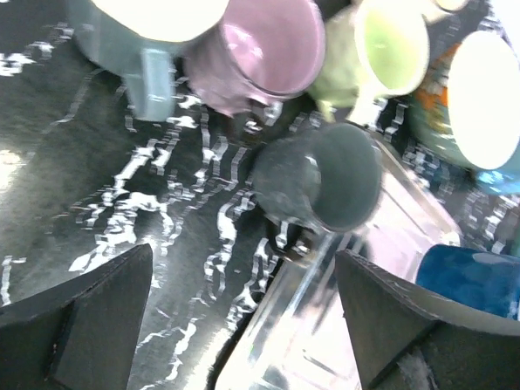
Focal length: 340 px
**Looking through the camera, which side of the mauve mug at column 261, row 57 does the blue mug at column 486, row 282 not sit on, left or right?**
left

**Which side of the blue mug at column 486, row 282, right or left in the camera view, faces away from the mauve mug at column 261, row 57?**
right

